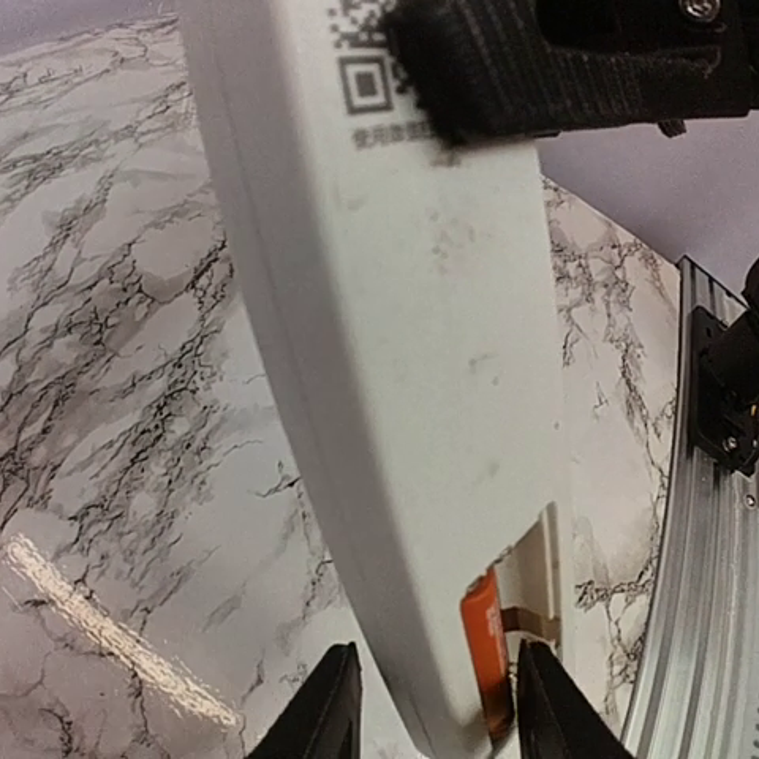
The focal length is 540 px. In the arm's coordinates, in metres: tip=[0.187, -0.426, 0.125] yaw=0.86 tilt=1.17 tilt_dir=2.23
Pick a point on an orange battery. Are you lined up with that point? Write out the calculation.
Orange battery: pixel (486, 649)
Going straight down, the gripper lands at: (439, 668)
Gap right in the picture ≈ -0.003 m
Gap up in the picture ≈ -0.003 m
Picture right, in the arm's axes = (cos(yaw), sin(yaw)) = (cos(0.86), sin(0.86)) = (0.652, 0.758)
Picture up, in the arm's axes = (-sin(yaw), cos(yaw)) = (-0.758, 0.652)
Move = gap right × picture right + gap up × picture up = -0.003 × (0.652, 0.758) + (-0.003) × (-0.758, 0.652) = (0.000, -0.004) m
Target = tip + move = (0.187, -0.426) + (0.000, -0.004) = (0.187, -0.430) m
Length of the move = √(0.000² + (-0.004)²) = 0.004 m
Lined up (within 0.02 m)? 0.004 < 0.02, so yes
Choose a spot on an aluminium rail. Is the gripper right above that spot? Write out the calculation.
Aluminium rail: pixel (709, 601)
Going straight down, the gripper lands at: (439, 668)
Gap right in the picture ≈ 0.229 m
Gap up in the picture ≈ 0.061 m
Picture right, in the arm's axes = (cos(yaw), sin(yaw)) = (cos(0.86), sin(0.86)) = (0.652, 0.758)
Picture up, in the arm's axes = (-sin(yaw), cos(yaw)) = (-0.758, 0.652)
Move = gap right × picture right + gap up × picture up = 0.229 × (0.652, 0.758) + 0.061 × (-0.758, 0.652) = (0.103, 0.213) m
Target = tip + move = (0.187, -0.426) + (0.103, 0.213) = (0.290, -0.213) m
Length of the move = √(0.103² + 0.213²) = 0.237 m
Lined up (within 0.02 m)? 0.237 ≥ 0.02, so no
